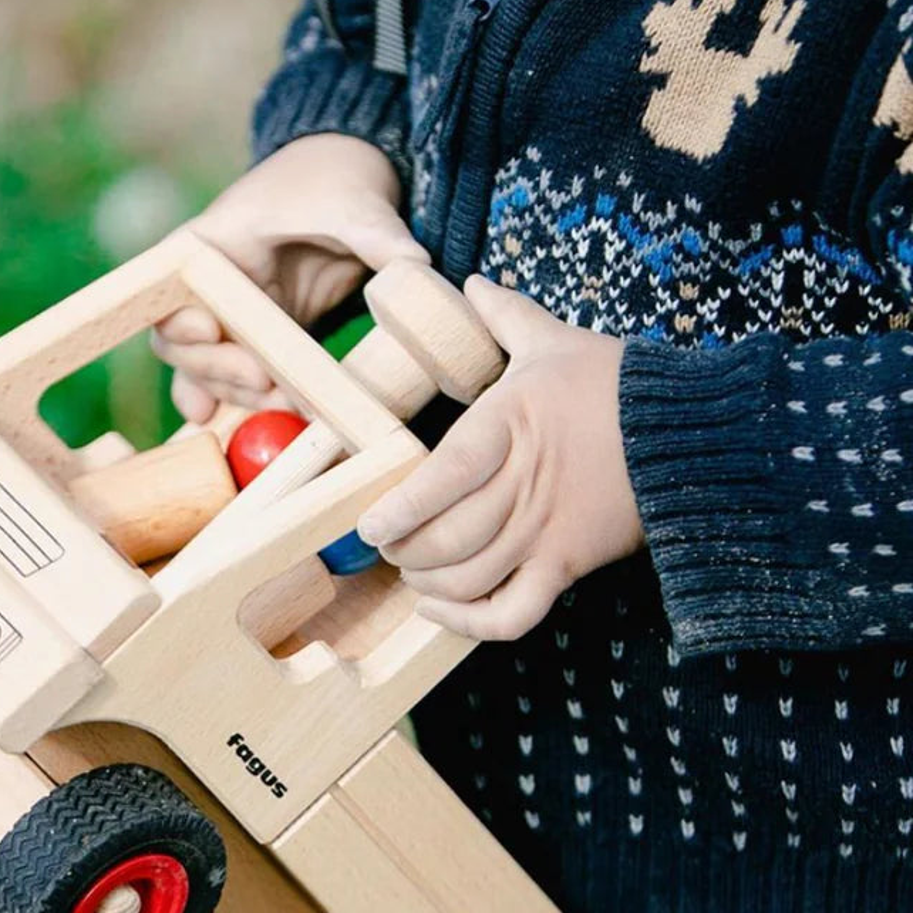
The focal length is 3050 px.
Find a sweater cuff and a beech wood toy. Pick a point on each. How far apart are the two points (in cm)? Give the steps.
Sweater cuff: pixel (717, 497), depth ≈ 69.6 cm
Beech wood toy: pixel (198, 735), depth ≈ 71.3 cm
Offset across the image ≈ 13.0 cm
Depth offset = 71.3 - 69.6 = 1.7 cm
Total distance = √(offset across the image² + depth offset²) = √(13.0² + 1.7²) = 13.1 cm
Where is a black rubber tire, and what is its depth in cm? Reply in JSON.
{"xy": [74, 866], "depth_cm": 68.5}
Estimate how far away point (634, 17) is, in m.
0.737
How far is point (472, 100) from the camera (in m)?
0.766
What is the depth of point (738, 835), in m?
0.773
